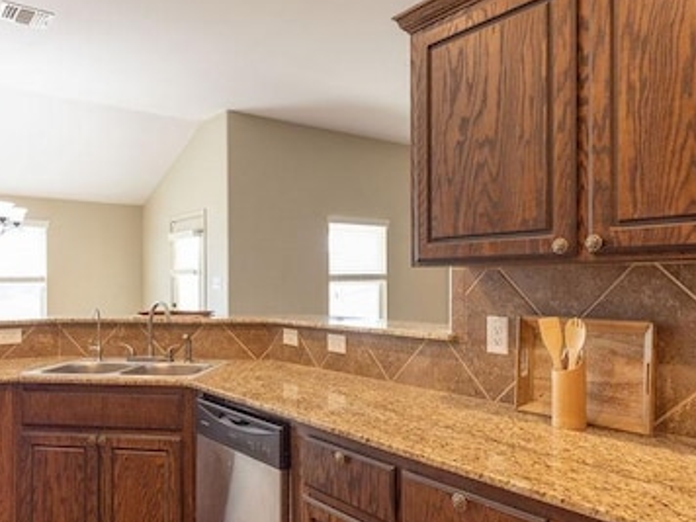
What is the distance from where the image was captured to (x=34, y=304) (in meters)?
6.13

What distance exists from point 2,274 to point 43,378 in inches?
175

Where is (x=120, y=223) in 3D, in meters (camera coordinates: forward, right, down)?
(6.73, -2.81, -0.45)

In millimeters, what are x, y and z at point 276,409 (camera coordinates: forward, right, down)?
(1813, -238, 485)

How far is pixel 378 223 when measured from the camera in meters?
6.13

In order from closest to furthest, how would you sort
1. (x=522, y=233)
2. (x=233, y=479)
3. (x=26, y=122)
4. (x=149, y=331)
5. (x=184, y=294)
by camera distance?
(x=522, y=233) → (x=233, y=479) → (x=149, y=331) → (x=26, y=122) → (x=184, y=294)

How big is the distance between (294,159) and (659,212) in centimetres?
438

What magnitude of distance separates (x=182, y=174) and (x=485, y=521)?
527cm

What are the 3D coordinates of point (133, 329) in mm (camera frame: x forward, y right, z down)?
(2970, -1170, 373)

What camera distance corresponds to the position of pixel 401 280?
249 inches

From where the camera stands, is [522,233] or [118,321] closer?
[522,233]

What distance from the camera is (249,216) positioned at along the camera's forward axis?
510 cm

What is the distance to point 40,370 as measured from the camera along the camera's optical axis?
2473 millimetres

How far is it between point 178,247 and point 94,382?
3.93 metres

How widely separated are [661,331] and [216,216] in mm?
4187

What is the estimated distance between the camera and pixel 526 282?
1.89 meters

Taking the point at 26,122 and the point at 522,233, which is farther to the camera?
the point at 26,122

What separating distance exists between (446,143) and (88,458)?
1.89 m

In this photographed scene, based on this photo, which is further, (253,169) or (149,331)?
(253,169)

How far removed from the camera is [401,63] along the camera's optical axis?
13.4 feet

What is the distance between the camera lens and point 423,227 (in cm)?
180

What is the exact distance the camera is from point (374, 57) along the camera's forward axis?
3.95 metres

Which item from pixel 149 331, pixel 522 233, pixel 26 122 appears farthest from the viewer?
pixel 26 122
